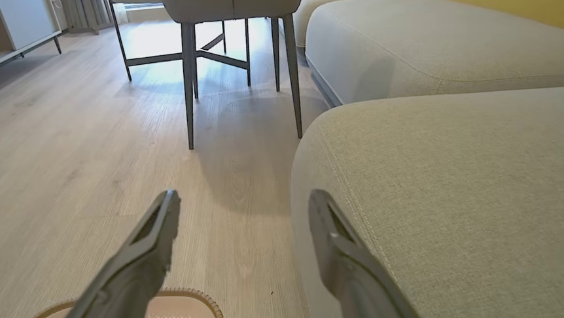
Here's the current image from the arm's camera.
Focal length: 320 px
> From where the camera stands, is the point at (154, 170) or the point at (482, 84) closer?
The point at (482, 84)
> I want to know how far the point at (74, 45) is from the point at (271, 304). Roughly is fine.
2873 mm
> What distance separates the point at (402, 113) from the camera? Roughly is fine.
454 mm
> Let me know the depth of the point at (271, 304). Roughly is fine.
608 mm
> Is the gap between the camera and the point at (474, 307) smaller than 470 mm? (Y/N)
Y
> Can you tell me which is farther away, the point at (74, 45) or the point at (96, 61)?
The point at (74, 45)
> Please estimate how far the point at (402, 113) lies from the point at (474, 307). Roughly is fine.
276 mm
